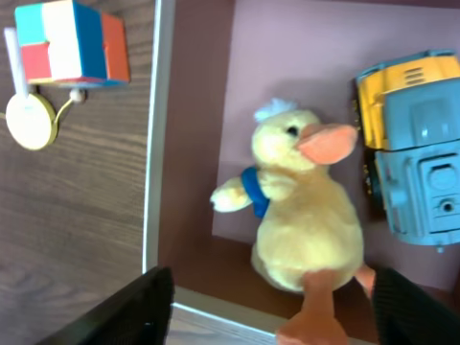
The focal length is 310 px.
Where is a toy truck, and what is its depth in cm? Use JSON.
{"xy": [430, 181], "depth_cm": 14.8}
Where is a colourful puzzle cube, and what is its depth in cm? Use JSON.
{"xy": [71, 34], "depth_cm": 20.8}
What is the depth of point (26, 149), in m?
0.297
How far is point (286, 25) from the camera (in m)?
0.220
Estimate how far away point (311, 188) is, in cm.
17.6
